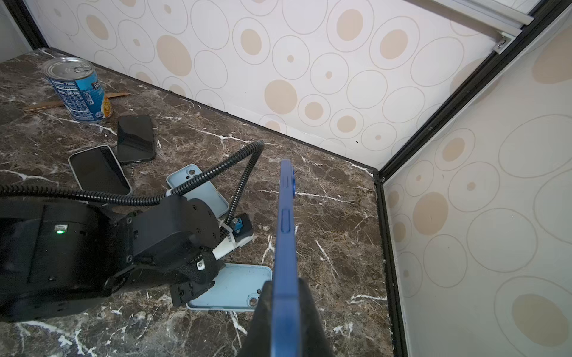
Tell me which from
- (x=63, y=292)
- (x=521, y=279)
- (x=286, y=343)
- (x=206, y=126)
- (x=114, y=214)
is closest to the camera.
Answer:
(x=286, y=343)

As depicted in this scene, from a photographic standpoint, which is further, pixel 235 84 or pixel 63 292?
pixel 235 84

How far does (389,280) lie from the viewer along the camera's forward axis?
0.49 m

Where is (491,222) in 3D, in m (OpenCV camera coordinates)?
(0.375, 0.078, 0.364)

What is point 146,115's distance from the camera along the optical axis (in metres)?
0.55

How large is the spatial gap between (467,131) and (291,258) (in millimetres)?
585

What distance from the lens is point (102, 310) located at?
0.31 metres

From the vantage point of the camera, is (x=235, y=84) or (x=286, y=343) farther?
(x=235, y=84)

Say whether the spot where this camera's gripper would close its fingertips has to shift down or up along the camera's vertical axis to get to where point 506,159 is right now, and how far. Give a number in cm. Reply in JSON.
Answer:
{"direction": "up", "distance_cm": 8.1}

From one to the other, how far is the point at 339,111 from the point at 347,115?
0.03 m

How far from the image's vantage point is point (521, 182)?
338 millimetres

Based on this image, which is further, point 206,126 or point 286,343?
point 206,126

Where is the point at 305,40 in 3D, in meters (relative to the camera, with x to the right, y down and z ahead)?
(0.047, -0.319, 0.499)

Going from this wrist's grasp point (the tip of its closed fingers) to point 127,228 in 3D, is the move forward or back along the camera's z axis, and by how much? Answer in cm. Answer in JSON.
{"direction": "forward", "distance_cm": 10.1}

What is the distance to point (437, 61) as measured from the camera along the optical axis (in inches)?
18.48

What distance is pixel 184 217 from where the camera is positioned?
194 millimetres

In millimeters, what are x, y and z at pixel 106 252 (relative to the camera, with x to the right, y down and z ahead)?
(-173, 68, 192)

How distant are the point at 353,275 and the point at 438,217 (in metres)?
0.24

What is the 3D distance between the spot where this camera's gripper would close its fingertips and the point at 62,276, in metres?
0.17

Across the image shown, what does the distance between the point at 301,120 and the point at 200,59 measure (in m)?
0.34

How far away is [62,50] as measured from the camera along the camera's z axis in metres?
0.64

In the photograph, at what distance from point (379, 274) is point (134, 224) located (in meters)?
0.49

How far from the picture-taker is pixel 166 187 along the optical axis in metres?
0.46

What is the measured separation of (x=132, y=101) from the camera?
0.57m

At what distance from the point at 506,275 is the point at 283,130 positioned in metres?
0.60

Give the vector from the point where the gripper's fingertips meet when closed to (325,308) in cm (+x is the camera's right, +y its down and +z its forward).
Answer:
(7.9, 19.6, 30.5)

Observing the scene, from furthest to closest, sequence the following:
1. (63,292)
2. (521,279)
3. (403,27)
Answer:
(403,27), (521,279), (63,292)
